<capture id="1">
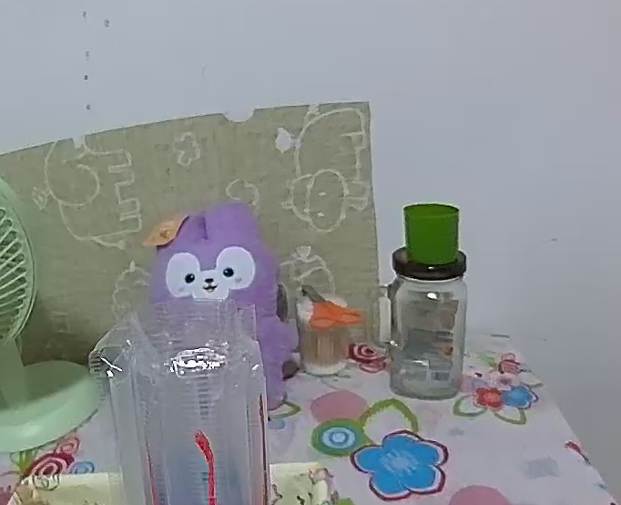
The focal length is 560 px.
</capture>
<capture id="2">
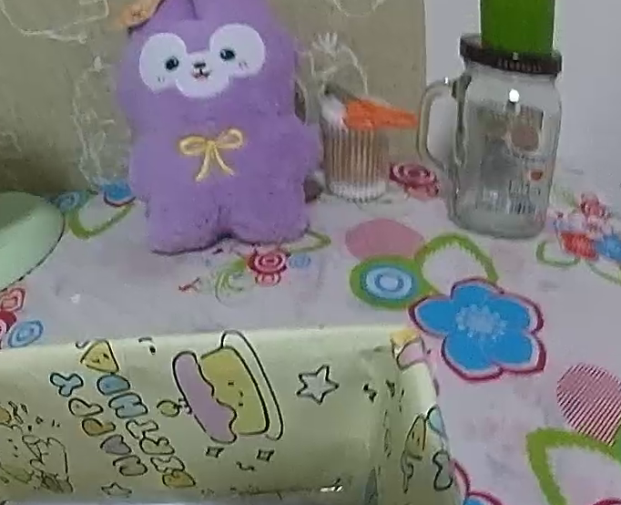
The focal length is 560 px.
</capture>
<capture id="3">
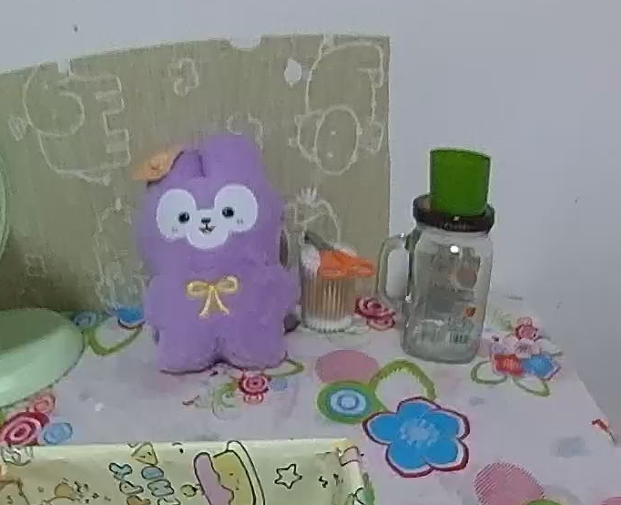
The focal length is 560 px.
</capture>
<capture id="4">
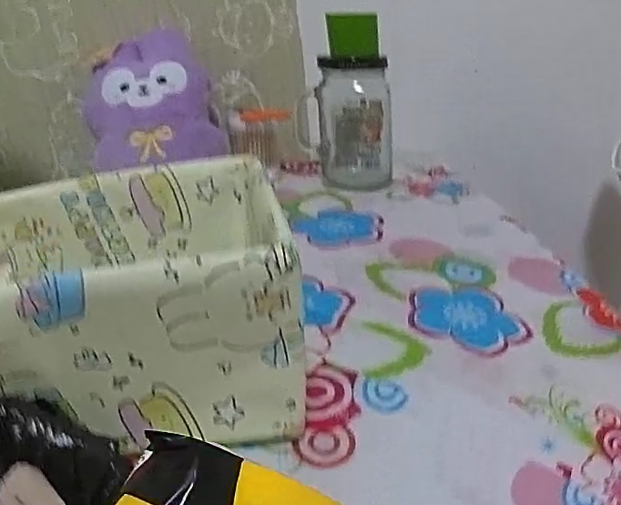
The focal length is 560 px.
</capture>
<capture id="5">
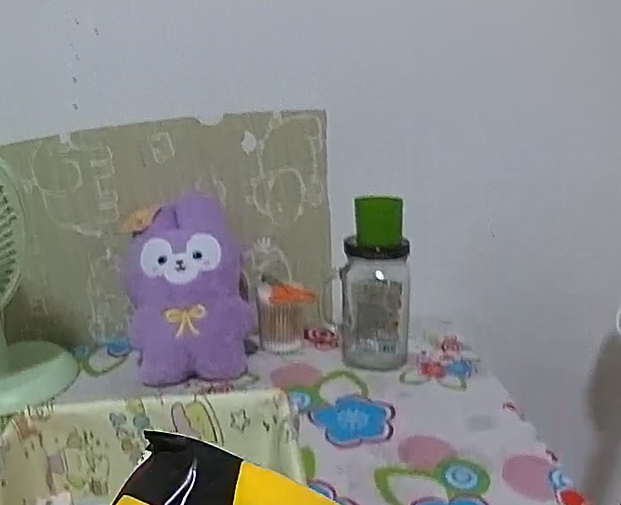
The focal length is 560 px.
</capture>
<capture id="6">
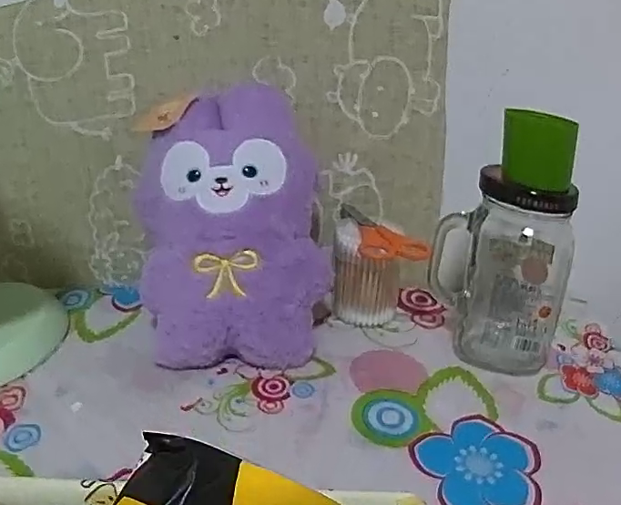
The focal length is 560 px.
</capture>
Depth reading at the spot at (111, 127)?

46.9 cm

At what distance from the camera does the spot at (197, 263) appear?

38.0 cm

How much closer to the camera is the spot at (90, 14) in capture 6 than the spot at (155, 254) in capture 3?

6.8 cm

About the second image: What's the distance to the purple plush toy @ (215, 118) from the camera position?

37.8 cm

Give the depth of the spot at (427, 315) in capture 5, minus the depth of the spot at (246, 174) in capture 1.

14.8 cm

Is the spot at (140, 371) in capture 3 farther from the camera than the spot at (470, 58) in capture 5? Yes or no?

no

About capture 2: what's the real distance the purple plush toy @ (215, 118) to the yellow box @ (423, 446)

29.1 cm

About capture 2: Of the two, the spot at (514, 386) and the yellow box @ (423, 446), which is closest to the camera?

the yellow box @ (423, 446)

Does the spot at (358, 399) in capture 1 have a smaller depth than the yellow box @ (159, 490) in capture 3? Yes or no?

no

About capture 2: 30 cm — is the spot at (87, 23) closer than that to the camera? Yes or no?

no

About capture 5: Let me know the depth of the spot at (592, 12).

69.5 cm

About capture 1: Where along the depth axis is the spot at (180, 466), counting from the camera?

9.1 cm

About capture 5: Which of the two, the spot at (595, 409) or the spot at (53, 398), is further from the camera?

the spot at (595, 409)

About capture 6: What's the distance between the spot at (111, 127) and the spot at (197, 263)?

17.8 cm

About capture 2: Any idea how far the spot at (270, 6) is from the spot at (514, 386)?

35.3 cm

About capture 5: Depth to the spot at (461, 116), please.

71.5 cm

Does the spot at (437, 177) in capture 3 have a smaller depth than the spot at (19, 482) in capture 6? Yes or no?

no

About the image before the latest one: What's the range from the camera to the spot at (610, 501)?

75.8 cm

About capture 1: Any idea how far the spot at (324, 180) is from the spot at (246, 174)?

8.5 cm

